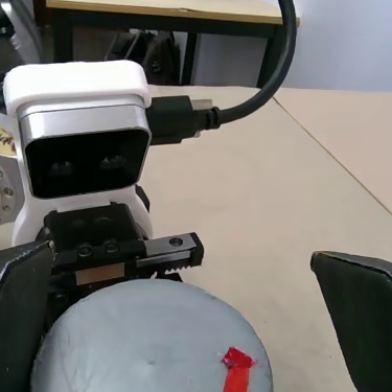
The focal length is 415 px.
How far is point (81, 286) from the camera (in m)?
0.156
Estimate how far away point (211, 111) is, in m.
0.161
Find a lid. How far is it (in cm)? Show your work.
Location: (149, 366)
Edge pixels: (40, 348), (271, 384)
Size in pixels = √((271 − 40)² + (384 − 348)²) = 234 px
Real size ≈ 4.4 cm
Depth = focal length × real size ÷ size in pixels = 415 × 4.4 ÷ 234 = 7.8 cm
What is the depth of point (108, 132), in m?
0.125
